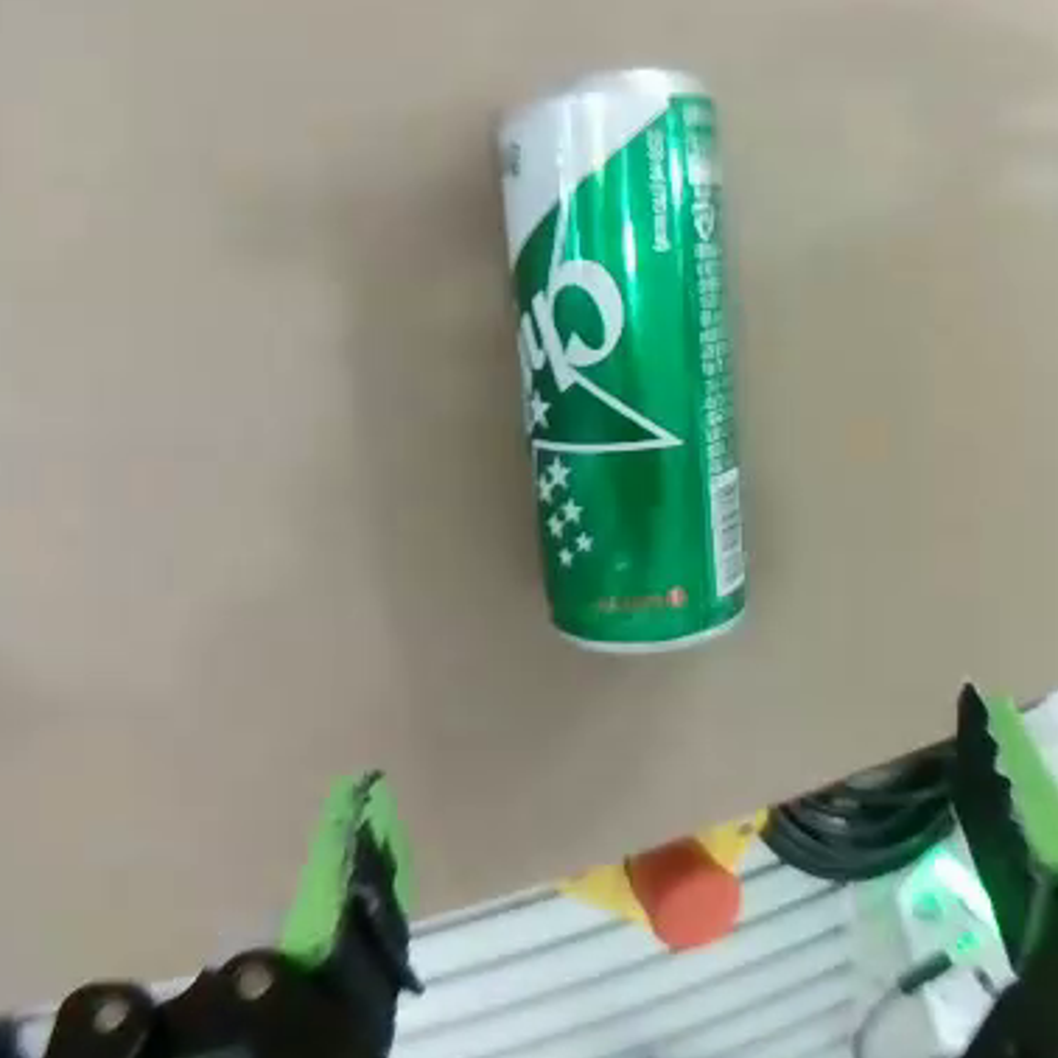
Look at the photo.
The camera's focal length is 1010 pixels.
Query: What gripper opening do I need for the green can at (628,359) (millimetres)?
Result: 49
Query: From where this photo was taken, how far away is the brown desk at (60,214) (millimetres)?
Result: 215
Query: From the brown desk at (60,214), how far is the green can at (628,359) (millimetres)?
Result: 144
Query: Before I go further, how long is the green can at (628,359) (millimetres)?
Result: 132
